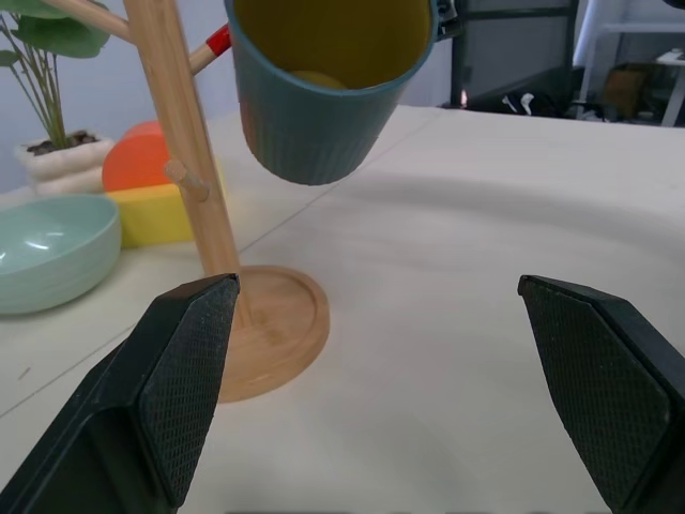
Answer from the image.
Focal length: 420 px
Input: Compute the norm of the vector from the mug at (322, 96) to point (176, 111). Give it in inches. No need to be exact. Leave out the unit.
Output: 4
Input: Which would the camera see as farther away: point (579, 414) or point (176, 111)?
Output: point (176, 111)
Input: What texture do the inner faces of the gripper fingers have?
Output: A fine bumpy grid
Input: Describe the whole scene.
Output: A black two-fingered gripper reaches over a white tabletop, facing a wooden stand with a round base and a blue-green mug hanging near the top of the view. To the left are a pale green bowl, a potted plant, and red-orange and yellow objects. Part of a room with dark and white furniture shows in the background.
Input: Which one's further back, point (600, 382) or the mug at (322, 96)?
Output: mug at (322, 96)
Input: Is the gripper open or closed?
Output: The gripper is open, with a wide gap between its two fingers.
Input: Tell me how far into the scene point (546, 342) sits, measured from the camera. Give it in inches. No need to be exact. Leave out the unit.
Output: 4
